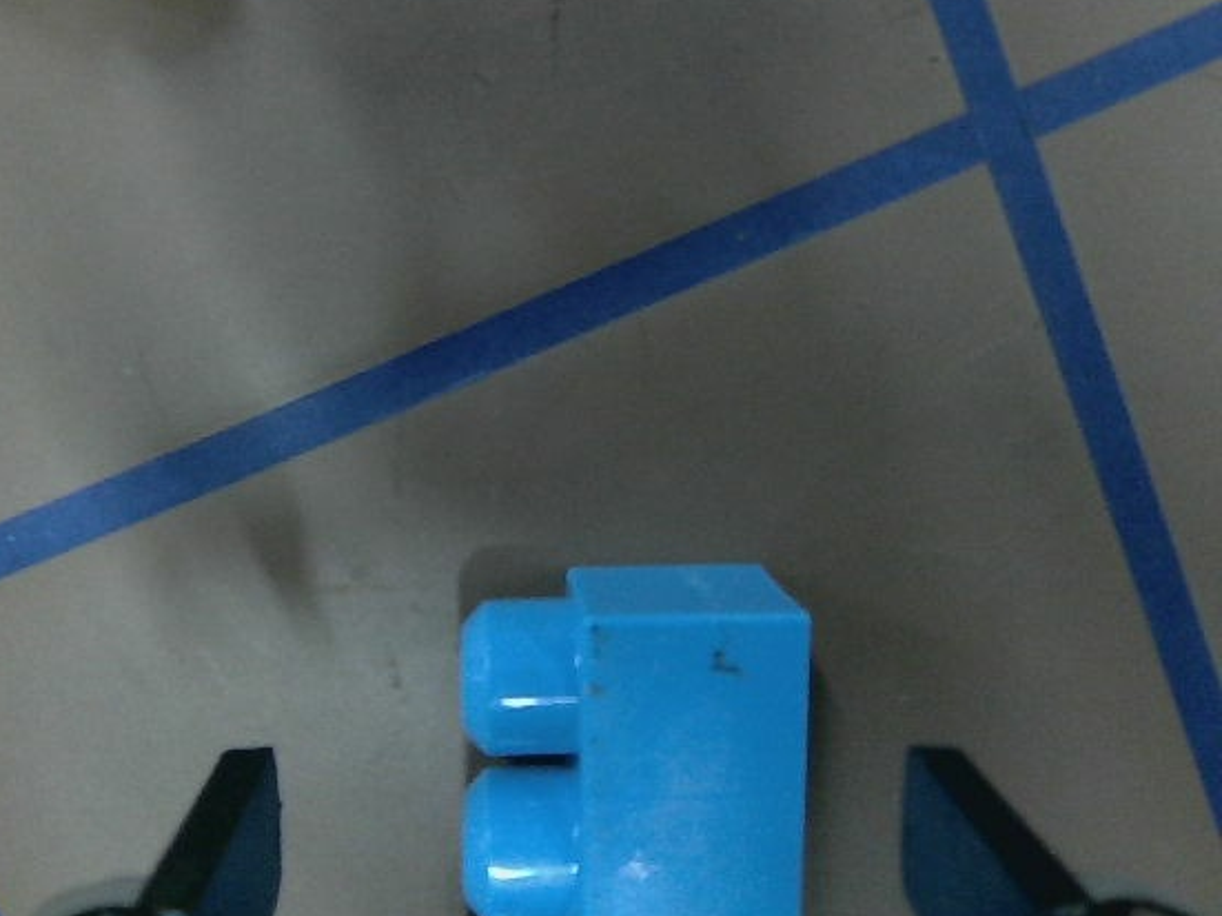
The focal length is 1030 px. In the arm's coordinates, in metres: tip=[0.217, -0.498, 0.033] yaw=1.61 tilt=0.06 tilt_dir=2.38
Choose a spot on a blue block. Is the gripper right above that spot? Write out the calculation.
Blue block: pixel (662, 675)
Spot straight below the gripper: (591, 740)
Gap right in the image ≈ 0.011 m
Gap up in the image ≈ 0.011 m
Image right, in the arm's axes = (cos(yaw), sin(yaw)) = (cos(1.61), sin(1.61)) = (-0.039, 0.999)
Image up, in the arm's axes = (-sin(yaw), cos(yaw)) = (-0.999, -0.039)
Move = gap right × image right + gap up × image up = 0.011 × (-0.039, 0.999) + 0.011 × (-0.999, -0.039) = (-0.011, 0.011) m
Target = tip + move = (0.217, -0.498) + (-0.011, 0.011) = (0.206, -0.487) m
Distance to move = √((-0.011)² + 0.011²) = 0.016 m
Lined up (within 0.02 m)? 0.016 < 0.02, so yes
